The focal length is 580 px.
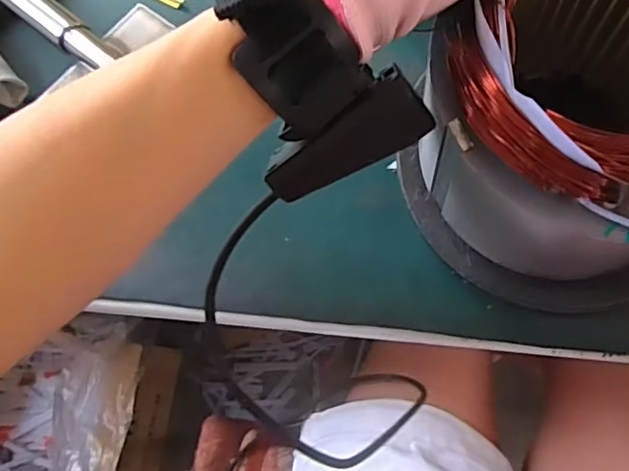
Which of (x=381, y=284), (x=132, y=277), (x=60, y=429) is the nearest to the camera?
(x=381, y=284)

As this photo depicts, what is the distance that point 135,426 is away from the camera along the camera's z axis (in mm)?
951

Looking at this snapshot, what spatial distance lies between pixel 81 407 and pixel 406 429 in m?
0.364

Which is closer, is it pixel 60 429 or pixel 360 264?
pixel 360 264

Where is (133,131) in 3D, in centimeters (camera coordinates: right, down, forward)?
(-5.6, -3.3, 18.7)

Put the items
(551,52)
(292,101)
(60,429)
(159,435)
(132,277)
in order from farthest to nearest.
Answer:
(159,435), (60,429), (132,277), (551,52), (292,101)

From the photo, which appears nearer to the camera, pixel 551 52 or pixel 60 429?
pixel 551 52

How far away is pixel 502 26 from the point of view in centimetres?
20.3

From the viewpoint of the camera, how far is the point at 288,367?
3.531 ft

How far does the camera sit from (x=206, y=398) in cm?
107.5

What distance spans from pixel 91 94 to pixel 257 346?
929mm

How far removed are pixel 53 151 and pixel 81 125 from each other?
0.036 feet

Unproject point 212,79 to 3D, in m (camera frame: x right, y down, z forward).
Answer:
(-0.032, -0.051, 0.186)

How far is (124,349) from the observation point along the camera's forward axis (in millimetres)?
710

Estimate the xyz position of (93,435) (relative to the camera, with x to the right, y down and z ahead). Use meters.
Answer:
(-0.223, 0.201, 0.664)

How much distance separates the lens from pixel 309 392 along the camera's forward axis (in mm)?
1064

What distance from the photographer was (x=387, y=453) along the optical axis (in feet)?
1.634

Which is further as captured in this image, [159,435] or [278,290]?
[159,435]

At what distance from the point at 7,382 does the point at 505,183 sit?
905 millimetres

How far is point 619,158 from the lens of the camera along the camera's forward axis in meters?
0.191

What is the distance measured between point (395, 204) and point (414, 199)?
0.043ft

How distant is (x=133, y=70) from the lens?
18.5cm

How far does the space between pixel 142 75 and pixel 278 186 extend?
7.6 cm
